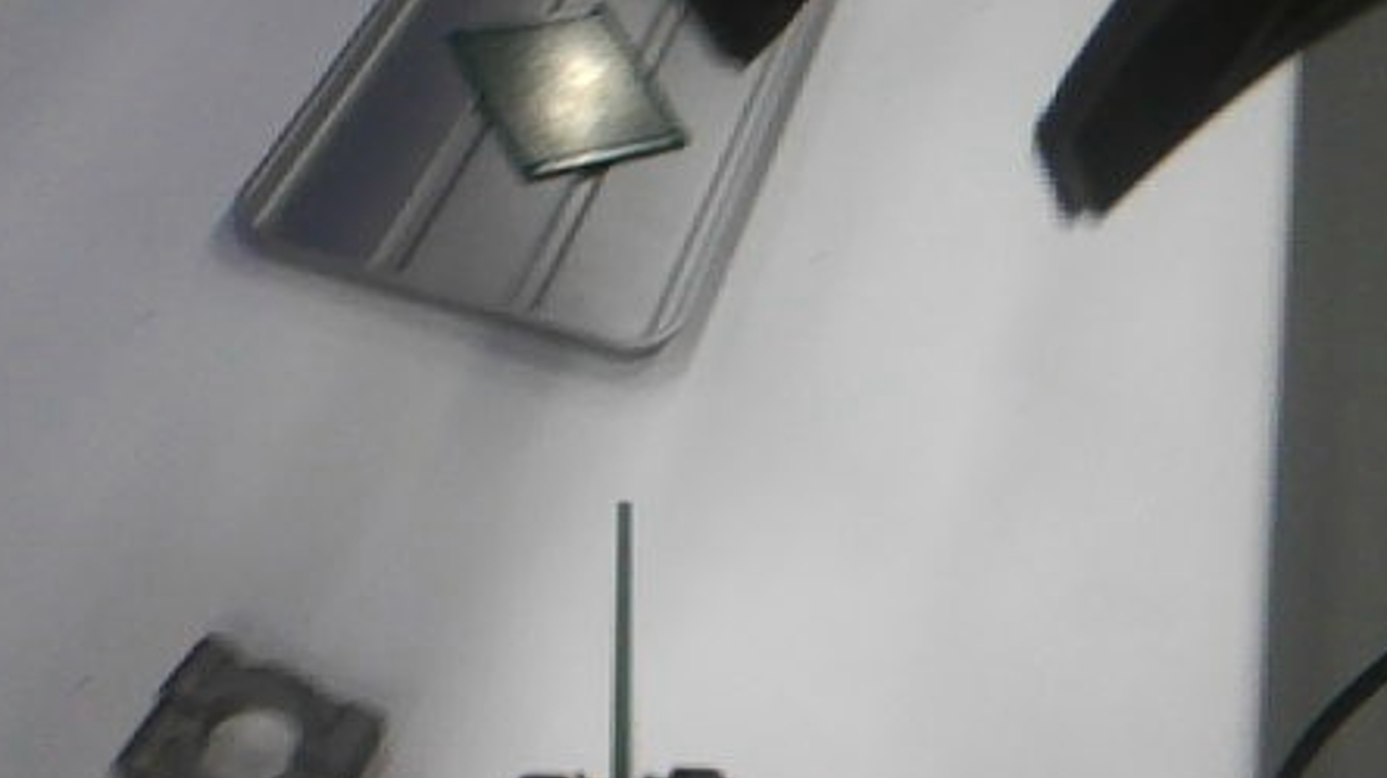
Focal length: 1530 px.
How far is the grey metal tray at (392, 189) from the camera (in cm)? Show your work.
Actual span ≈ 15.2 cm
Edges: (359, 27), (755, 189)
Span in the image = √((755 − 359)² + (189 − 27)²) = 428 px
Depth = focal length × actual span / span in the image = 1530 × 15.2 / 428 = 54.3 cm
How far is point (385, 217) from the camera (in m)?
0.49
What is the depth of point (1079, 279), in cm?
50.1
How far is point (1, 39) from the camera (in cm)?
53.1
